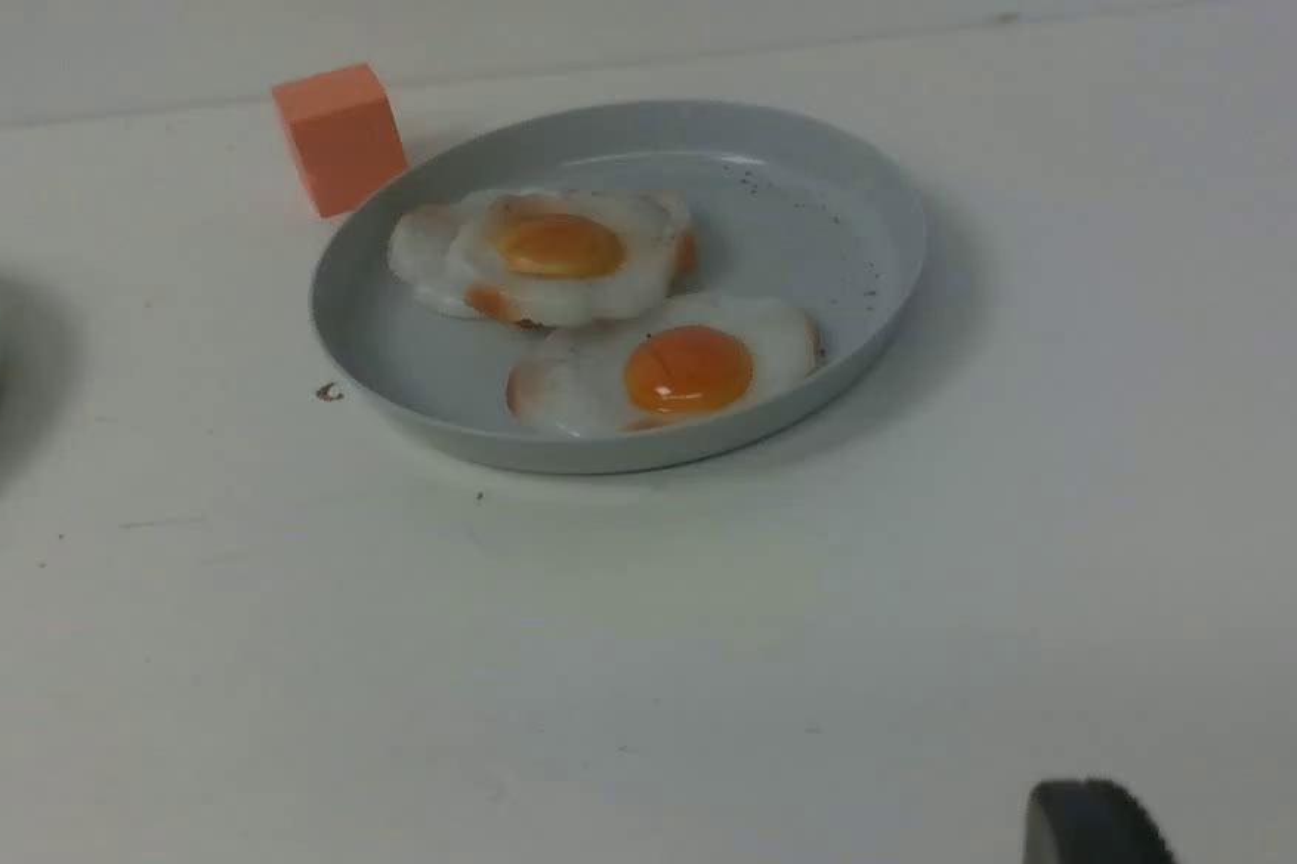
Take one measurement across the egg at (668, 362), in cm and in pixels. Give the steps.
Real size ≈ 9.1 cm
Edges: (509, 406), (810, 324)
Size in the image = √((810 − 509)² + (406 − 324)²) = 312 px
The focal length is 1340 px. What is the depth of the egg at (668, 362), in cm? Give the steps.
Distance = focal length × real size / size in the image = 1340 × 9.1 / 312 = 39.1 cm
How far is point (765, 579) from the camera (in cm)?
33.4
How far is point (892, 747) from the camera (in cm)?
29.3
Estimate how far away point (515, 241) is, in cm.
42.1
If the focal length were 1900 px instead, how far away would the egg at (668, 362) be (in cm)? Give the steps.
Distance = focal length × real size / size in the image = 1900 × 9.1 / 312 = 55.4 cm
